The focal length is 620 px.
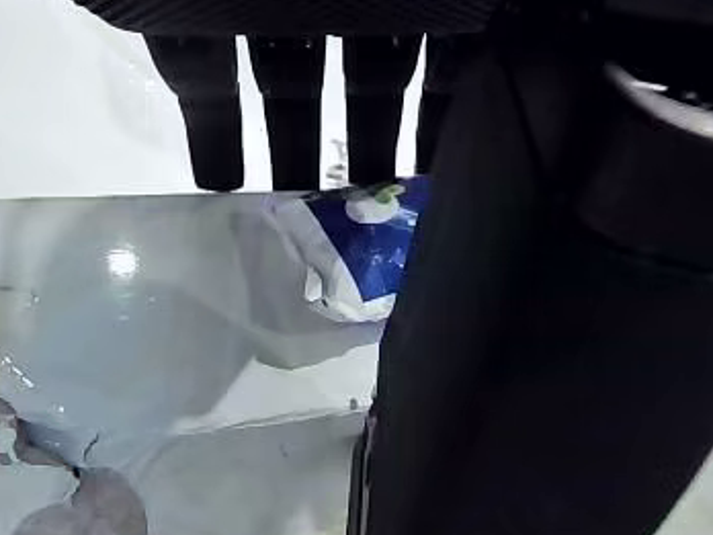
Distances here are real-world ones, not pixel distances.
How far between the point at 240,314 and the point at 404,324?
3.59 inches

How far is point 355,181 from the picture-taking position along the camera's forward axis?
0.14m

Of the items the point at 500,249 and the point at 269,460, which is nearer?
the point at 500,249

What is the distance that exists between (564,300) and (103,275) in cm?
13.1

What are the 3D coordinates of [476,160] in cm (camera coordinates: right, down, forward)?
(1.0, -0.9, 5.0)

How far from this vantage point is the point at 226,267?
0.519ft

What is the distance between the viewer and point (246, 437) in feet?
0.46

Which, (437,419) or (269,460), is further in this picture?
(269,460)

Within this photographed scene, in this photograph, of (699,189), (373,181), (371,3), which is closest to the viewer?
(699,189)

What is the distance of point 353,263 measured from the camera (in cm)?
13.5

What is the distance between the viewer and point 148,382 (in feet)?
0.45

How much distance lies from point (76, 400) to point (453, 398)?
103 millimetres

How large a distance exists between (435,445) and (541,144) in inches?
1.17

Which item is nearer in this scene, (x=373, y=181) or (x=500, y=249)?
(x=500, y=249)

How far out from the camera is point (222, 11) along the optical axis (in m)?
0.07

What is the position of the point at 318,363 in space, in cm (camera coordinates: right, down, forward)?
(-0.8, 2.2, 14.6)

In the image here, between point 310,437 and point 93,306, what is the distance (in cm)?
5.8

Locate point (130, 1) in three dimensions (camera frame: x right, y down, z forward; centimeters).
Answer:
(-2.4, -2.9, 6.6)

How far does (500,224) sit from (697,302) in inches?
0.59

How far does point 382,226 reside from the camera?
137mm

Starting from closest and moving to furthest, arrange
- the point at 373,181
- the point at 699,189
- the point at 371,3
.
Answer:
the point at 699,189
the point at 371,3
the point at 373,181

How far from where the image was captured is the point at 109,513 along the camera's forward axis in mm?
144

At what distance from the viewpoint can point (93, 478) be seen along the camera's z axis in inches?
5.36
